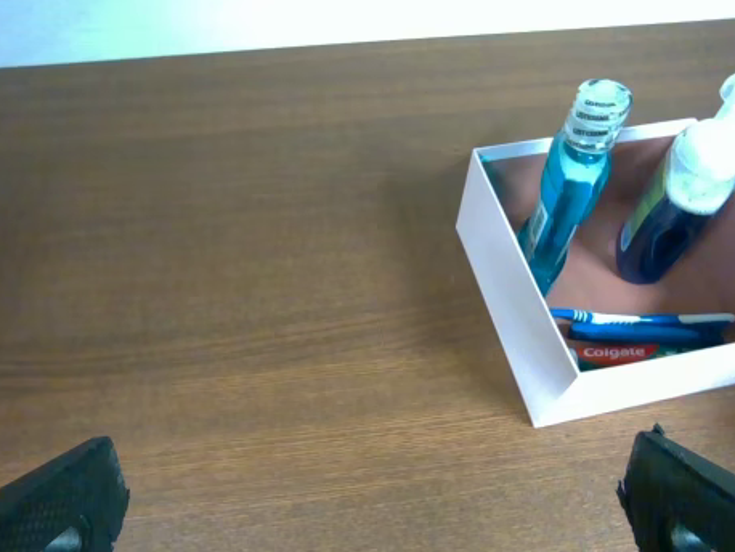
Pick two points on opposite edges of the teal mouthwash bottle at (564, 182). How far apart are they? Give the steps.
Physical size ≈ 3.7 cm
Edges: (543, 175), (599, 195)
Size in the image = √((599 - 543)² + (195 - 175)²) = 59 px
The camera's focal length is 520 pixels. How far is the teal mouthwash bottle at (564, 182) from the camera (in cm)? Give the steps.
Distance = focal length · physical size / size in the image = 520 · 3.7 / 59 = 32.6 cm
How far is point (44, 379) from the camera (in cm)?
38.4
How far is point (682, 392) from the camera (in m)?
0.376
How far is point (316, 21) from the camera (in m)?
0.618
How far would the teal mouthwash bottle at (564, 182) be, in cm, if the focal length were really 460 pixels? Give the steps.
Distance = focal length · physical size / size in the image = 460 · 3.7 / 59 = 28.8 cm
